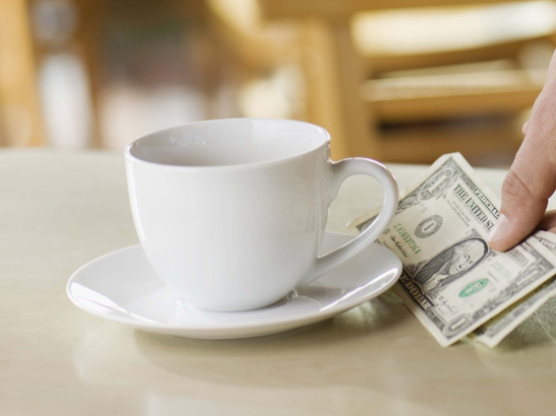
<question>Estimate the physical length of the white saucer from the picture.</question>
<answer>Approximately 150 mm.</answer>
<question>What size is the saucer rim at (224, 327) along its longest edge?</question>
<answer>Approximately 142 mm.</answer>
<question>Width across the white coffee cup, please.</question>
<answer>Approximately 117 mm.</answer>
<question>Estimate how far from the lens the paper money at (468, 261) is.</question>
<answer>Approximately 667 mm.</answer>
